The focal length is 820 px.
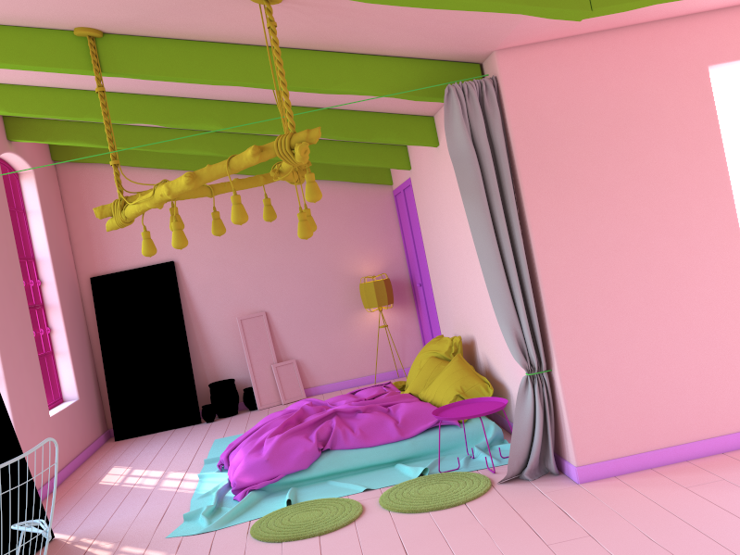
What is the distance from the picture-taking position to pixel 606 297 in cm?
555

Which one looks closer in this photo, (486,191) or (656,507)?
(656,507)

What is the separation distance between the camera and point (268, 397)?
11.1 m

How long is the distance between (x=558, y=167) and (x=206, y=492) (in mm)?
4031

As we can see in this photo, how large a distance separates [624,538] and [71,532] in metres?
4.46

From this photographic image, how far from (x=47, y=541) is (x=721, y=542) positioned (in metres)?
3.28

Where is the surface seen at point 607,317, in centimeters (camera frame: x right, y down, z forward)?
(158, 26, 555)

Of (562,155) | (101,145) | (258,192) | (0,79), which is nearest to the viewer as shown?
(562,155)

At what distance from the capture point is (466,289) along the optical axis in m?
7.90

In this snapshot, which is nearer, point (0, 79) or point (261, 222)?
point (0, 79)

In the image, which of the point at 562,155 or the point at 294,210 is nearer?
the point at 562,155

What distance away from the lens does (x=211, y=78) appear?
561 centimetres

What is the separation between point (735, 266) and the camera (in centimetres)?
563

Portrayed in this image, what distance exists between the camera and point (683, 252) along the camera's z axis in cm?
560

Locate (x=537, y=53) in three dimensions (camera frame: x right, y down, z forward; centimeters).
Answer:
(111, -149, 549)

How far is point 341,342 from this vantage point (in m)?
11.4

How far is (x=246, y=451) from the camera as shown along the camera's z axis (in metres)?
7.25

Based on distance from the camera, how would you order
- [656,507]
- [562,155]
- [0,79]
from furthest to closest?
[0,79]
[562,155]
[656,507]

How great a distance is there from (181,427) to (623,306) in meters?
6.96

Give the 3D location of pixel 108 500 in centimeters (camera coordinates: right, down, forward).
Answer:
(-241, 206, 754)

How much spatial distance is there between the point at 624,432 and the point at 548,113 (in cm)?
218

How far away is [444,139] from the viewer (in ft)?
24.8

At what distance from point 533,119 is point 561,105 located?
0.22 m
